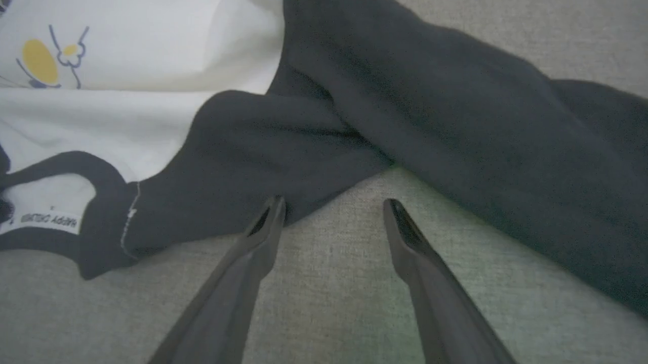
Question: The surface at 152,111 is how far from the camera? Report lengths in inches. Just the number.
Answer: 4.7

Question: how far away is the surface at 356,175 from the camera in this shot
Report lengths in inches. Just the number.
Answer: 4.4

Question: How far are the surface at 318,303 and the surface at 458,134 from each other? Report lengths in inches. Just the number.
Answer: 3.5

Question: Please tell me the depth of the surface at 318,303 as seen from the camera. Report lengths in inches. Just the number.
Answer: 4.0

